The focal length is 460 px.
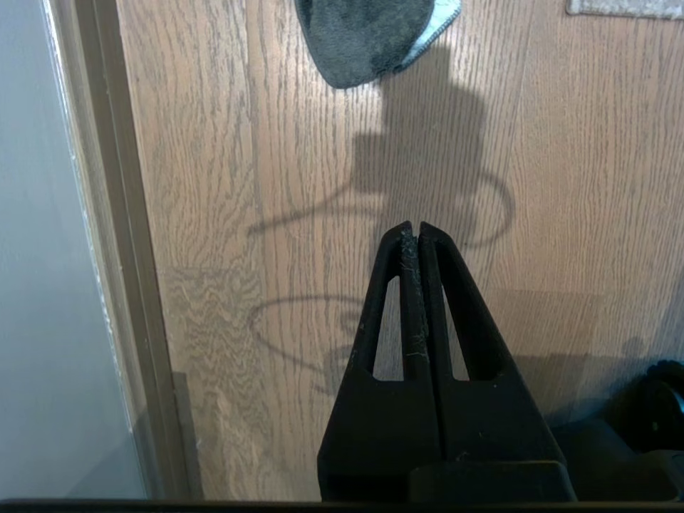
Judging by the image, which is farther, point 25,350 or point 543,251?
point 543,251

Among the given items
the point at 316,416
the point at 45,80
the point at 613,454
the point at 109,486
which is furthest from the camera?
the point at 316,416

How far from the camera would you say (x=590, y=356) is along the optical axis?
0.53 meters

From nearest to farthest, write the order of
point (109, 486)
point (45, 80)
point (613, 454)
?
point (45, 80), point (613, 454), point (109, 486)

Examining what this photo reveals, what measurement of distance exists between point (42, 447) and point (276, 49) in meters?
0.40

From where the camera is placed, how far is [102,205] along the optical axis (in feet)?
1.45

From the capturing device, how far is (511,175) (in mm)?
461

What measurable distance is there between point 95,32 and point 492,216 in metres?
0.40

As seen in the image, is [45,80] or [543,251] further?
[543,251]

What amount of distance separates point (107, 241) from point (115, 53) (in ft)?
0.56

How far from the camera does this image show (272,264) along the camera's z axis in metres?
0.52

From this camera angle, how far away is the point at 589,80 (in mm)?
419

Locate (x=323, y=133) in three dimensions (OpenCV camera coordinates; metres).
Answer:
(-0.017, -0.121, 0.463)

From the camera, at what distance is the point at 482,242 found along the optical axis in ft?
1.61

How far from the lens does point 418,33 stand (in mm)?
402

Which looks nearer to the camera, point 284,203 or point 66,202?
point 66,202

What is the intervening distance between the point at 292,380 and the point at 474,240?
0.917 feet

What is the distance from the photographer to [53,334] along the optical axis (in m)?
0.41

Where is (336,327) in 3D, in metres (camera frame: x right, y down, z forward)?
(-0.006, 0.084, 0.547)

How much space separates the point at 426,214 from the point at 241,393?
1.068 ft

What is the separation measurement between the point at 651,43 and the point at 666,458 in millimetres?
360

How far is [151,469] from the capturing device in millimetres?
567

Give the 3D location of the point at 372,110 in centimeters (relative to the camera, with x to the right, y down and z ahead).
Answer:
(3.0, -14.1, 45.0)
